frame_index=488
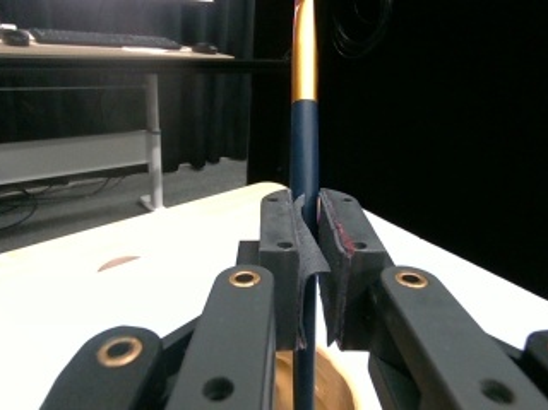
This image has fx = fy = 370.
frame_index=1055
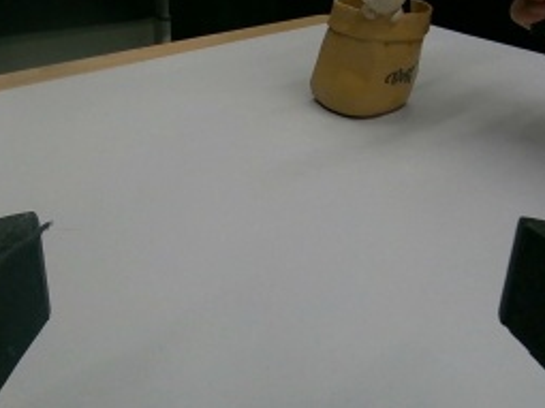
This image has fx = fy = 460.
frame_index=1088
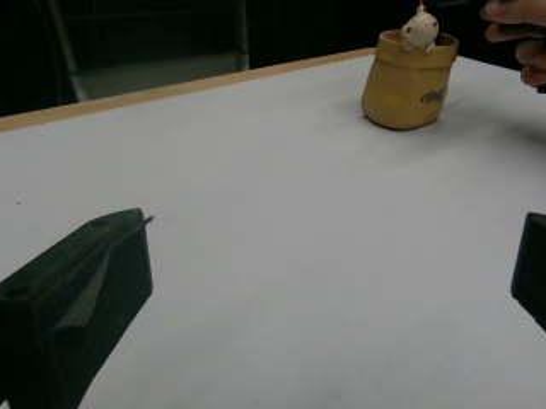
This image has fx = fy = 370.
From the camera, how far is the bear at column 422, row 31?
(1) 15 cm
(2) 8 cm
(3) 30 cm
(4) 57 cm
(3) 30 cm
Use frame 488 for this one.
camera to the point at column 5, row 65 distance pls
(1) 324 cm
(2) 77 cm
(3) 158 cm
(2) 77 cm
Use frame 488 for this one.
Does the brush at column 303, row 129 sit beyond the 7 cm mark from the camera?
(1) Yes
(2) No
(1) Yes
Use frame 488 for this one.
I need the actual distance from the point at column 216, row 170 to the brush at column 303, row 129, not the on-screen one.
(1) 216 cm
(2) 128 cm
(1) 216 cm
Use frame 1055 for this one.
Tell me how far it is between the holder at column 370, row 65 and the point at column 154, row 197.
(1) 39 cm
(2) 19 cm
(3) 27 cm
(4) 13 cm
(2) 19 cm
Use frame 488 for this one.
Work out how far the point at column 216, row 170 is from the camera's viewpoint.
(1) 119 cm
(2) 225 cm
(2) 225 cm
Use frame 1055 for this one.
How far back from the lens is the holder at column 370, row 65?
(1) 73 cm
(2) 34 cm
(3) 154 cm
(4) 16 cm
(2) 34 cm
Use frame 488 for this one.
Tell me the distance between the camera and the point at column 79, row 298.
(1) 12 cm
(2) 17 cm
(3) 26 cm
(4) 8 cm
(3) 26 cm
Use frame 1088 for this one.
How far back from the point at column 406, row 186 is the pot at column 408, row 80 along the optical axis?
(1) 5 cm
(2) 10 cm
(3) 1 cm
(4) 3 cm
(1) 5 cm
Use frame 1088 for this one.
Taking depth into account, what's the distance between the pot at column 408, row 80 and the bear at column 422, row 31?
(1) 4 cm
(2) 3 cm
(1) 4 cm
